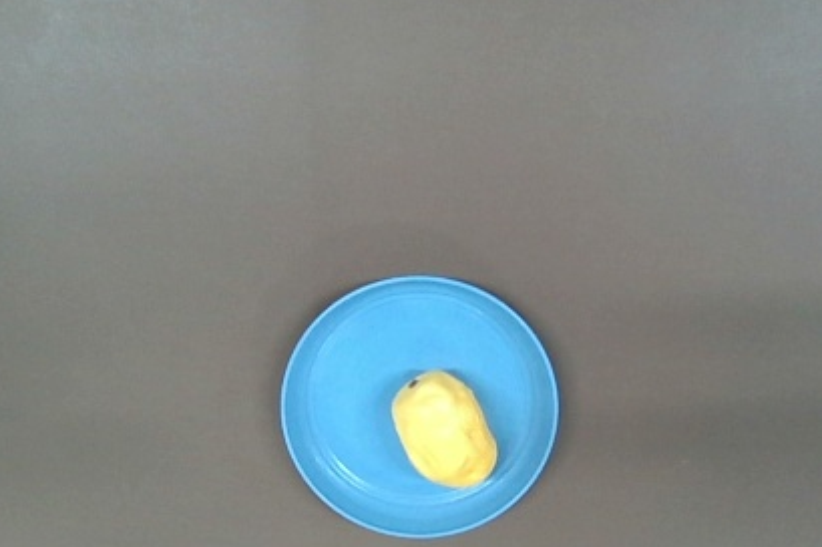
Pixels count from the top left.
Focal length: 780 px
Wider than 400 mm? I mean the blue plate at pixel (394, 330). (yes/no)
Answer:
no
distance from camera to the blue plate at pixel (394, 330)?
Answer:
555 mm
